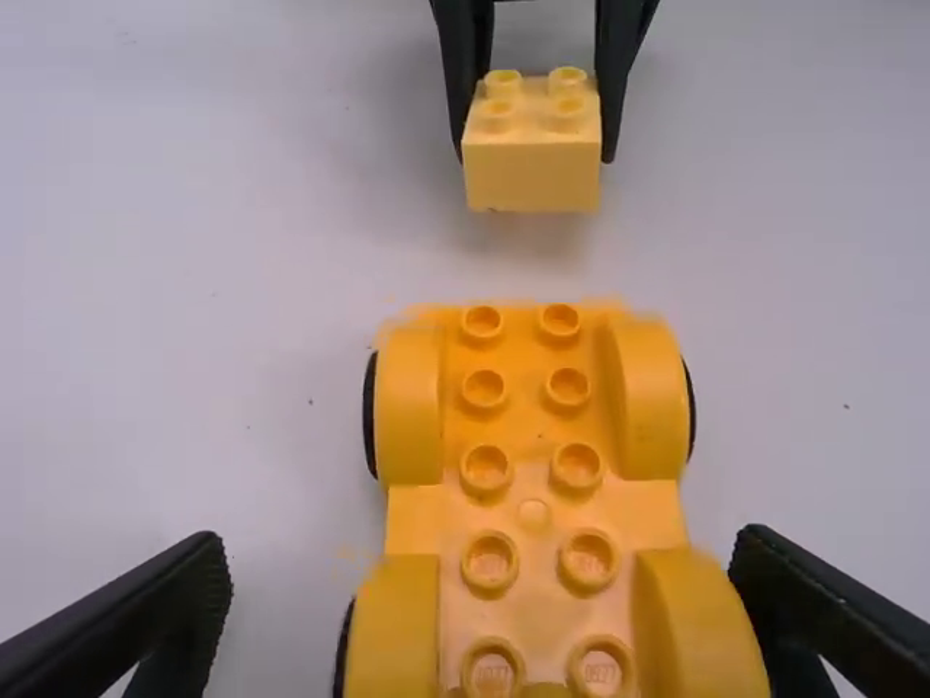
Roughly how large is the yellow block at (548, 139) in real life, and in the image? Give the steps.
True span ≈ 3.2 cm
Edges: (462, 139), (600, 139)
Span in the image = 600 − 462 = 138 px
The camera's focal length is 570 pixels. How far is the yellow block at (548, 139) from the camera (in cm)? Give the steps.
Distance from the camera = focal length × true span ÷ span in the image = 570 × 3.2 ÷ 138 = 13.2 cm
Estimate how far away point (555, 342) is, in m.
0.114
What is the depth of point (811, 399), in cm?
13.5
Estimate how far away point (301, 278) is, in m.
0.158
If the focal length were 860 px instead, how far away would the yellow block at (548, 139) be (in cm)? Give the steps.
Distance from the camera = focal length × true span ÷ span in the image = 860 × 3.2 ÷ 138 = 19.9 cm
